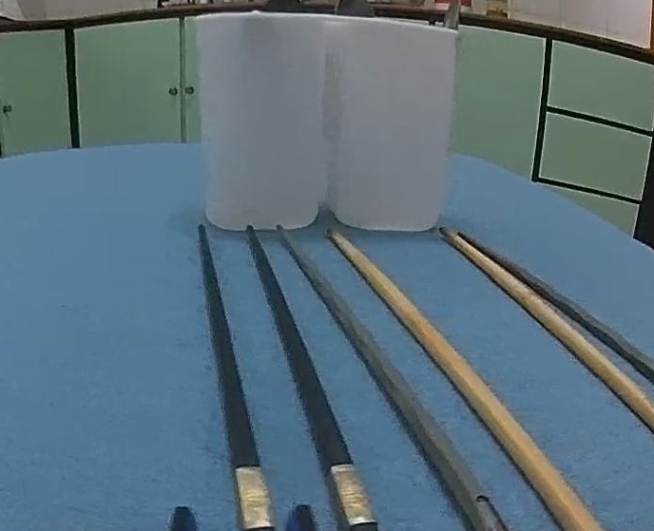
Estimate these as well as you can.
Seen from the camera, the black chopstick located at (230, 414) lies at a depth of 16.0 centimeters.
Seen from the camera, the surface at (348, 284) lies at a depth of 26.5 centimeters.
Seen from the camera, the surface at (92, 201) lies at a depth of 38.3 centimeters.
Seen from the camera, the surface at (276, 445) lies at a depth of 15.3 centimeters.
Seen from the camera, the surface at (531, 90) lies at a depth of 171.1 centimeters.
Seen from the camera, the surface at (357, 368) lies at a depth of 19.6 centimeters.
From the lens, the surface at (32, 83) is about 183.1 centimeters away.
The surface at (500, 234) lies at roughly 36.6 centimeters from the camera.
